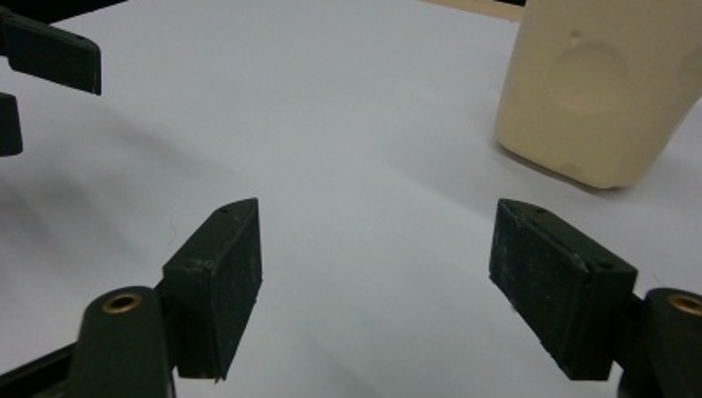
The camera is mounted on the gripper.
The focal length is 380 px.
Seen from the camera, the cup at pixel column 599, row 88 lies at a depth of 17.4 centimeters.
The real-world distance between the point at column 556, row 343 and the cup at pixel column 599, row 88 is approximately 14.6 centimeters.
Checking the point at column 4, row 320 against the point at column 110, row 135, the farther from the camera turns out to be the point at column 110, row 135.
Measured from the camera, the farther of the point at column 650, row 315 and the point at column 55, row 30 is the point at column 55, row 30.
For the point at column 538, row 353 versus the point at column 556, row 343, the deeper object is the point at column 538, row 353.
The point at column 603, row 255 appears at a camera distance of 7.1 centimeters.
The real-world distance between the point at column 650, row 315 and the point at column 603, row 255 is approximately 1.2 centimeters.
